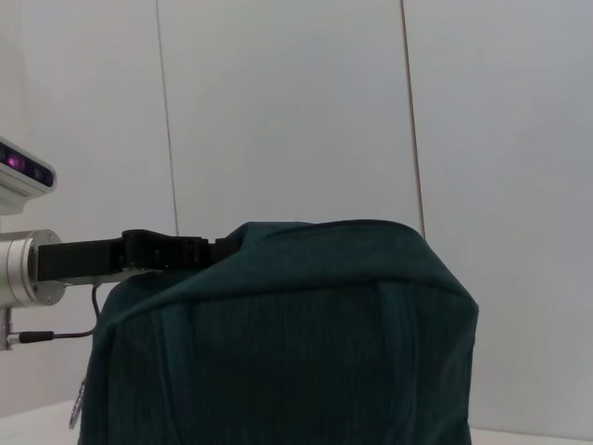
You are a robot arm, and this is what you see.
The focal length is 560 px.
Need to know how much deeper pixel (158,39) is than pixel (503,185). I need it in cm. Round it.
23
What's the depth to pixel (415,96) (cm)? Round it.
59
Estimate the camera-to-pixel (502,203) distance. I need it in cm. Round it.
56
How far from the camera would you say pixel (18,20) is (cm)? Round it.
97
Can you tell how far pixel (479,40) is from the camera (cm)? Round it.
56
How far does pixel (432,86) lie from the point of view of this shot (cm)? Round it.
58
